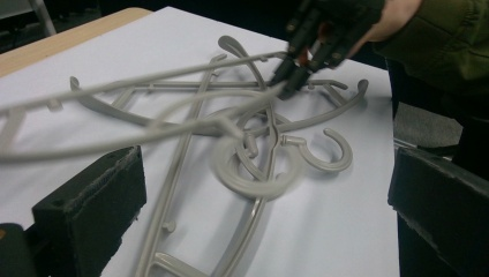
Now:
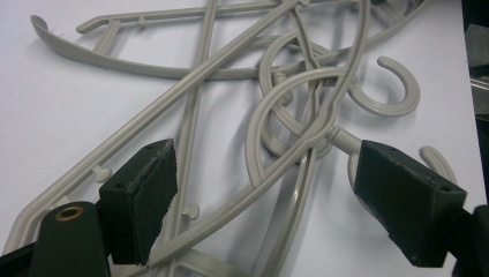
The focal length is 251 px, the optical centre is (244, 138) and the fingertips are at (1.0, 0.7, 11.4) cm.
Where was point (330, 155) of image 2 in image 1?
[283, 197]
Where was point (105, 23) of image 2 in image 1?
[123, 86]
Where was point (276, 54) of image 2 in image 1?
[248, 120]
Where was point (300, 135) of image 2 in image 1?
[260, 179]
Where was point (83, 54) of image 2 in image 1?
[103, 106]
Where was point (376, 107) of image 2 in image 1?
[318, 164]
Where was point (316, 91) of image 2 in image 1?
[274, 148]
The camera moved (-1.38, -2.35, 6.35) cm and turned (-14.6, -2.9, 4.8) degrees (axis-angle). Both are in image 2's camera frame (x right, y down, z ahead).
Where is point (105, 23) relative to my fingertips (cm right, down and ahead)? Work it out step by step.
Same point in image 1: (123, 86)
Lens distortion: small
With the camera's turn undone = (123, 86) rotated by (14.6, 2.9, -4.8) degrees = (122, 27)
Parallax in x = 122 - 105 = 17 px
Pixels from centre = 122 - 244 = -122 px
Depth = (focal length · move right - pixels from centre · move ahead) / parallax = (251 · (-1.38) - (-122) · 6.35) / 17 = (-346.38 - (-774.7)) / 17 = 428.32 / 17 = 25.2 cm
Right of the camera ≈ -14.1 cm
Down from the camera ≈ -11.7 cm
Offset = (right, down, depth) - fingertips = (-14.1, -11.7, 25.2) - (1.0, 0.7, 11.4) = (-15.1, -12.4, 13.8) cm
Would closing now pinch that exact spot? no
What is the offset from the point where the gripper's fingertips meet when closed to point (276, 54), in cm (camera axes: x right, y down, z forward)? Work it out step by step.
Same point in image 1: (248, 120)
Lens distortion: small
With the camera's turn undone = (248, 120) rotated by (14.6, 2.9, -4.8) degrees = (257, 52)
Parallax in x = 257 - 276 = -19 px
Pixels from centre = 257 - 244 = 13 px
Depth = (focal length · move right - pixels from centre · move ahead) / parallax = (251 · (-1.38) - 13 · 6.35) / (-19) = (-346.38 - 82.55) / (-19) = -428.93 / (-19) = 22.6 cm
Right of the camera = (x - centre x) · depth / focal length = (276 - 244) · 22.6 / 251 = 2.9 cm
Down from the camera = (y - centre y) · depth / focal length = (54 - 138) · 22.6 / 251 = -7.6 cm
Offset = (right, down, depth) - fingertips = (2.9, -7.6, 22.6) - (1.0, 0.7, 11.4) = (1.9, -8.3, 11.2) cm
Would closing now pinch that exact spot? no
